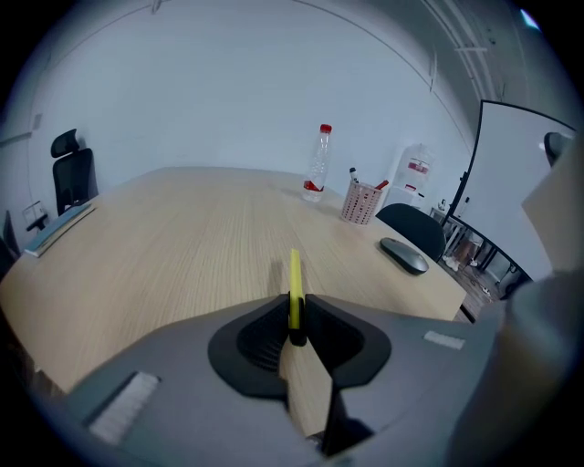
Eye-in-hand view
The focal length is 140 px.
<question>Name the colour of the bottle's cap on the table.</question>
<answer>Red</answer>
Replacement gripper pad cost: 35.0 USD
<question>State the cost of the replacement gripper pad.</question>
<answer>The replacement gripper pad costs 35.0 USD.</answer>
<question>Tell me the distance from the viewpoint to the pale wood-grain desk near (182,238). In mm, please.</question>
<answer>169</answer>
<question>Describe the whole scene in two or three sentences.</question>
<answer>A fisheye view looks across a pale wood-grain table in a room with plain, light walls. Books lie at the left side of the table, while a clear bottle, a holder with pens and a mouse are towards the right. Dark chairs stand near the table, and a whiteboard is at the right.</answer>
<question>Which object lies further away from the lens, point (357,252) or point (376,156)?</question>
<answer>point (376,156)</answer>
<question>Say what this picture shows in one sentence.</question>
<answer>A gripper holds a thin yellow object above a light wooden table with a bottle, a pen holder and a computer mouse on it.</answer>
